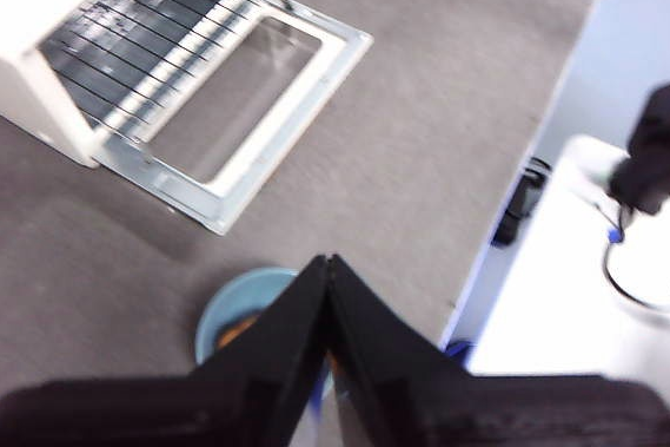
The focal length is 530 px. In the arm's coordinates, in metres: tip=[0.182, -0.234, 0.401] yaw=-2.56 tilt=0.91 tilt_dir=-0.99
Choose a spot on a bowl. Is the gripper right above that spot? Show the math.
Bowl: pixel (241, 313)
Spot straight below the gripper: (330, 442)
Gap right in the image: about -0.079 m
Gap up in the image: about 0.101 m
Image right, in the arm's axes = (cos(yaw), sin(yaw)) = (cos(-2.56), sin(-2.56)) = (-0.836, -0.549)
Image up, in the arm's axes = (-sin(yaw), cos(yaw)) = (0.549, -0.836)
Move = gap right * image right + gap up * image up = -0.079 * (-0.836, -0.549) + 0.101 * (0.549, -0.836) = (0.121, -0.041) m
New position = tip + move = (0.182, -0.234) + (0.121, -0.041) = (0.303, -0.275) m
Length of the move = sqrt(0.121^2 + (-0.041)^2) = 0.128 m
Lined up (within 0.02 m)? 0.128 >= 0.02, so no
